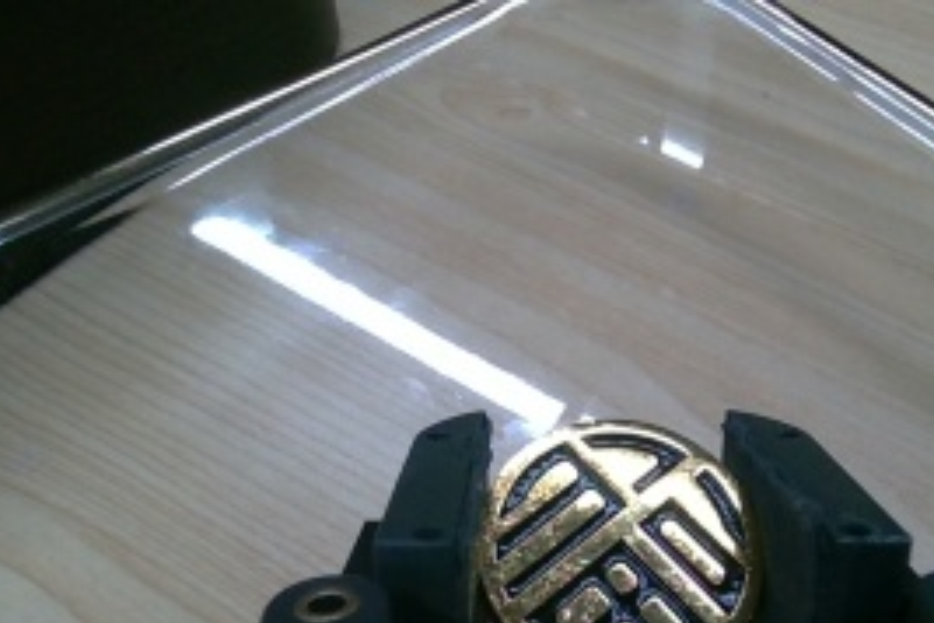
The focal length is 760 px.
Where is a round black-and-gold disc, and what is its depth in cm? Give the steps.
Position in the image: (617, 568)
Edge pixels: (487, 592), (742, 529)
Apparent span = √((742 − 487)² + (592 − 529)²) = 263 px
Physical span ≈ 2.8 cm
Distance from the camera = focal length × physical span ÷ apparent span = 760 × 2.8 ÷ 263 = 8.1 cm
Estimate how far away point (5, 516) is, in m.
0.15
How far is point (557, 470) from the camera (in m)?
0.09
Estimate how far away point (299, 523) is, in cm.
15.1
